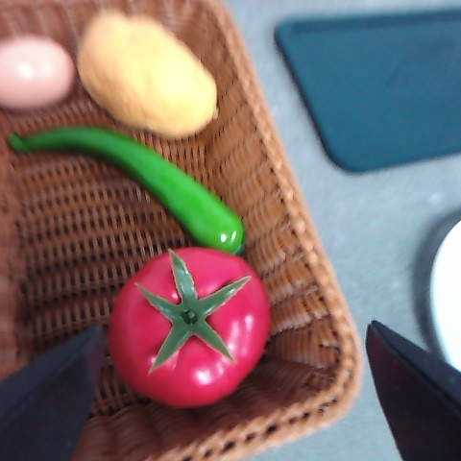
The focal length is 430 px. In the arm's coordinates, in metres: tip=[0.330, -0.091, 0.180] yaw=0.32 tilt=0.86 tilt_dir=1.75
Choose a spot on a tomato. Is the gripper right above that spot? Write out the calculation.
Tomato: pixel (191, 327)
Where the gripper would land: (210, 383)
Error right in the picture: about -0.009 m
Error up in the picture: about 0.023 m
Picture right, in the arm's axes = (cos(yaw), sin(yaw)) = (cos(0.32), sin(0.32)) = (0.949, 0.315)
Picture up, in the arm's axes = (-sin(yaw), cos(yaw)) = (-0.315, 0.949)
Move = error right * picture right + error up * picture up = -0.009 * (0.949, 0.315) + 0.023 * (-0.315, 0.949) = (-0.016, 0.019) m
Goal = tip + move = (0.330, -0.091) + (-0.016, 0.019) = (0.314, -0.072) m
Distance to move = sqrt((-0.016)^2 + 0.019^2) = 0.025 m
Lined up (within 0.02 m)? 0.025 >= 0.02, so no
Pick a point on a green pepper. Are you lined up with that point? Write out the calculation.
Green pepper: pixel (139, 173)
Where the gripper would land: (210, 383)
Error right in the picture: about -0.044 m
Error up in the picture: about 0.128 m
Picture right, in the arm's axes = (cos(yaw), sin(yaw)) = (cos(0.32), sin(0.32)) = (0.949, 0.315)
Picture up, in the arm's axes = (-sin(yaw), cos(yaw)) = (-0.315, 0.949)
Move = error right * picture right + error up * picture up = -0.044 * (0.949, 0.315) + 0.128 * (-0.315, 0.949) = (-0.082, 0.108) m
Goal = tip + move = (0.330, -0.091) + (-0.082, 0.108) = (0.248, 0.017) m
Distance to move = sqrt((-0.082)^2 + 0.108^2) = 0.136 m
Lined up (within 0.02 m)? 0.136 >= 0.02, so no
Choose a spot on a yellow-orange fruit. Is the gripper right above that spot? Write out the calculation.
Yellow-orange fruit: pixel (147, 73)
Where the gripper would land: (210, 383)
Error right in the picture: about -0.042 m
Error up in the picture: about 0.177 m
Picture right, in the arm's axes = (cos(yaw), sin(yaw)) = (cos(0.32), sin(0.32)) = (0.949, 0.315)
Picture up, in the arm's axes = (-sin(yaw), cos(yaw)) = (-0.315, 0.949)
Move = error right * picture right + error up * picture up = -0.042 * (0.949, 0.315) + 0.177 * (-0.315, 0.949) = (-0.096, 0.155) m
Goal = tip + move = (0.330, -0.091) + (-0.096, 0.155) = (0.234, 0.064) m
Distance to move = sqrt((-0.096)^2 + 0.155^2) = 0.182 m
Lined up (within 0.02 m)? 0.182 >= 0.02, so no
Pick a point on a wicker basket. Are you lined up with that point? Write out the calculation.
Wicker basket: pixel (302, 241)
Where the gripper would land: (210, 383)
Error right in the picture: about 0.051 m
Error up in the picture: about 0.078 m
Picture right, in the arm's axes = (cos(yaw), sin(yaw)) = (cos(0.32), sin(0.32)) = (0.949, 0.315)
Picture up, in the arm's axes = (-sin(yaw), cos(yaw)) = (-0.315, 0.949)
Move = error right * picture right + error up * picture up = 0.051 * (0.949, 0.315) + 0.078 * (-0.315, 0.949) = (0.024, 0.090) m
Goal = tip + move = (0.330, -0.091) + (0.024, 0.090) = (0.354, -0.001) m
Distance to move = sqrt(0.024^2 + 0.090^2) = 0.093 m
Lined up (within 0.02 m)? 0.093 >= 0.02, so no
